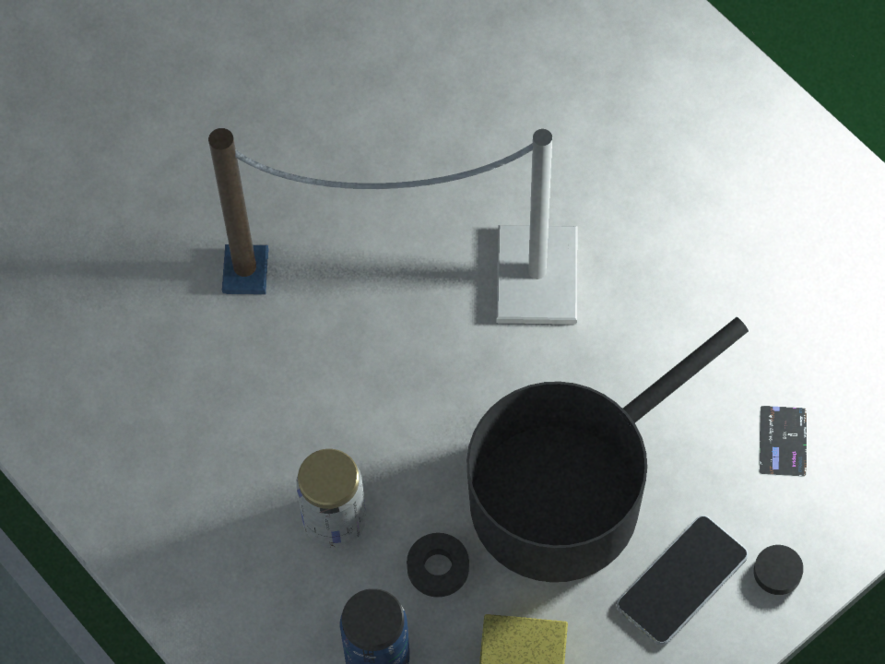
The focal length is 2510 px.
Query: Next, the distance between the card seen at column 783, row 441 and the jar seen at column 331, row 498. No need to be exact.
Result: 0.5 meters
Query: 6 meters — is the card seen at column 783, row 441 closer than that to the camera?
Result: yes
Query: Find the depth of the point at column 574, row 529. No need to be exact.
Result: 2.9 meters
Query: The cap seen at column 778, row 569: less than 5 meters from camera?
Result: yes
